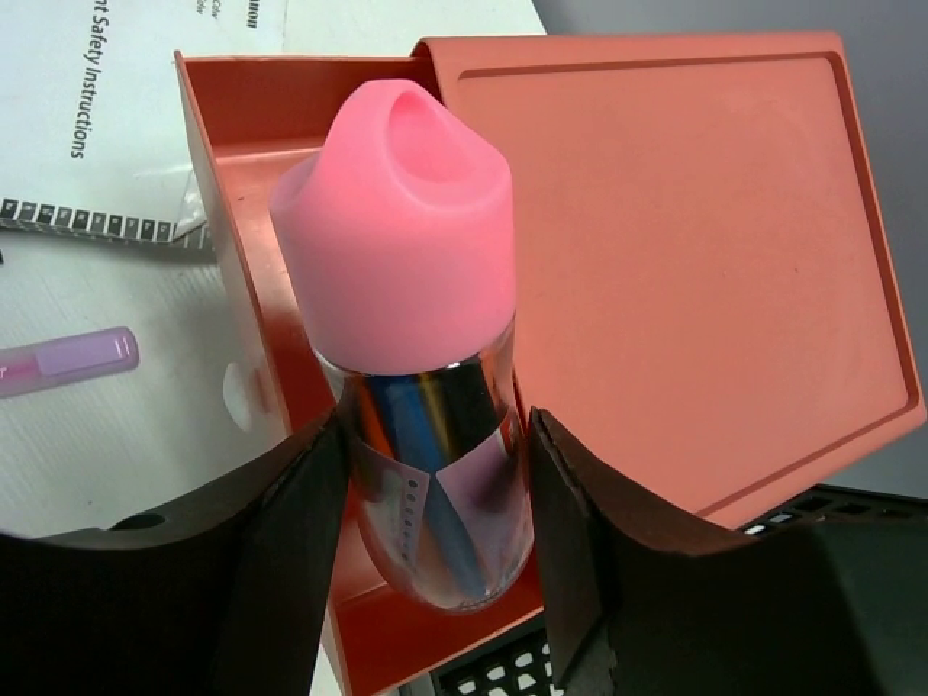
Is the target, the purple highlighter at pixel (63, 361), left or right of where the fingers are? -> Left for the purple highlighter at pixel (63, 361).
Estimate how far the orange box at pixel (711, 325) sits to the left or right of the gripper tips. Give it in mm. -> Just about 97 mm right.
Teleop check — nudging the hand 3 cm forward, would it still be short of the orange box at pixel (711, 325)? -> Yes.
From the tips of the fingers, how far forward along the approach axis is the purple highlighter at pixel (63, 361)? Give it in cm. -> The purple highlighter at pixel (63, 361) is 10.2 cm ahead.
